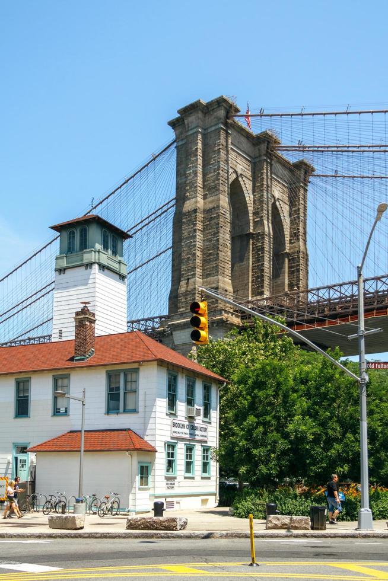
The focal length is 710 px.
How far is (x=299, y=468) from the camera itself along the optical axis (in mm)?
27500

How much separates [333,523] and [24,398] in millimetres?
15915

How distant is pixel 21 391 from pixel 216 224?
2615cm

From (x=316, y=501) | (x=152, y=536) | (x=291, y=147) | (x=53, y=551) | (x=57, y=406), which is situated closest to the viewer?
(x=53, y=551)

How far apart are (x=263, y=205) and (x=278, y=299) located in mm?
8266

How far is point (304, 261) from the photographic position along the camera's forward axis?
6769 centimetres

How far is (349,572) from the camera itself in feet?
40.4

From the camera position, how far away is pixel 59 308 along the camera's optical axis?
4584 cm

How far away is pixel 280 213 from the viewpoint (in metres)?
67.9

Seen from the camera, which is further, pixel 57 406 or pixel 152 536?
pixel 57 406

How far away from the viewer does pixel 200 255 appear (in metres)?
55.9

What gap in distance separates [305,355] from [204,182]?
65.1 feet

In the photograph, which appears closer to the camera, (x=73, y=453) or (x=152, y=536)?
(x=152, y=536)

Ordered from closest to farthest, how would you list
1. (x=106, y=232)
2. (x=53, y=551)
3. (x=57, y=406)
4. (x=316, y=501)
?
(x=53, y=551)
(x=316, y=501)
(x=57, y=406)
(x=106, y=232)

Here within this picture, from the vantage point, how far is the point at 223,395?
127 ft

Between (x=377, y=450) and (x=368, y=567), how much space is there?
1465 cm

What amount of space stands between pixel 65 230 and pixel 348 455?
2868cm

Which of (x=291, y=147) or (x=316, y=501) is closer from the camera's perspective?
(x=316, y=501)

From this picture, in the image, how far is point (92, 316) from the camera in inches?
1321

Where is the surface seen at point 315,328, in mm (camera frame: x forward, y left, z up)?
(50750, -8667, -2734)

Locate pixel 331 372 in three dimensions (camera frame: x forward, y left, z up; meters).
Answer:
(28.53, -5.54, -3.30)

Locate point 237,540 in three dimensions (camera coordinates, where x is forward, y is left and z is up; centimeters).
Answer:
(1909, -117, -672)

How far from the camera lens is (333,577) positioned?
37.7ft
